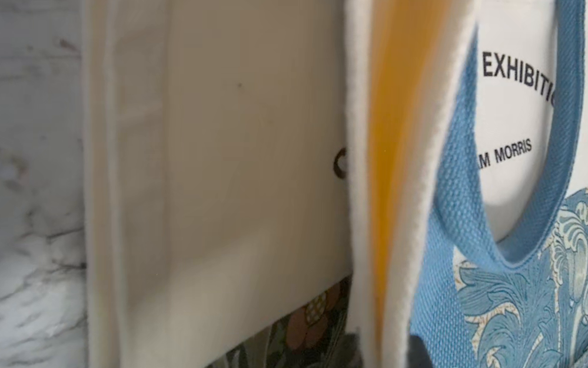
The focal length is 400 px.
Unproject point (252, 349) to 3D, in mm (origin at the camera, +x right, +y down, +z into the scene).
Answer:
(-11, 49, 141)

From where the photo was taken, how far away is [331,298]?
0.15 metres

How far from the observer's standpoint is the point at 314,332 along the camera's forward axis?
152 mm

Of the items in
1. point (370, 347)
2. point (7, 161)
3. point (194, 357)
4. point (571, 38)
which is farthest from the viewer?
point (571, 38)

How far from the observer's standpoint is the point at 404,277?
0.276 ft

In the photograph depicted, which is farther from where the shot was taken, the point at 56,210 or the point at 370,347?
the point at 56,210

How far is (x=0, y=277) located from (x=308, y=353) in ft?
0.30

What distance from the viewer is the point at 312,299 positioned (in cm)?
14.9

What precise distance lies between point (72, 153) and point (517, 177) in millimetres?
187

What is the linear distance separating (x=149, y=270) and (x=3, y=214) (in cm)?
3.4

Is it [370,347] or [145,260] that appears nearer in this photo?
[370,347]

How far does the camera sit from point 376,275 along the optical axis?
0.288ft

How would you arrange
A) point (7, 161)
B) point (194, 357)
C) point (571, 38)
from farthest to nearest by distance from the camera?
point (571, 38) > point (194, 357) > point (7, 161)

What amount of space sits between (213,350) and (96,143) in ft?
0.21

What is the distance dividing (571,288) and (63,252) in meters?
0.25

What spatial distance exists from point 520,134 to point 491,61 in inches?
1.78

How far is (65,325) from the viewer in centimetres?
12.3

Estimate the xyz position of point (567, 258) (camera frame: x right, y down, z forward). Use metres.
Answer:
(0.165, 0.044, 0.219)

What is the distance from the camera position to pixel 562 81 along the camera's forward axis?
19.6cm

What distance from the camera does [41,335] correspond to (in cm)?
12.0

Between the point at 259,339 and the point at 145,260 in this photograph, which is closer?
the point at 145,260

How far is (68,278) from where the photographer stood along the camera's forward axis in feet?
0.39

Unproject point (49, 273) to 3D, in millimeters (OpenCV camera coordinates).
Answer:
(-58, 19, 116)
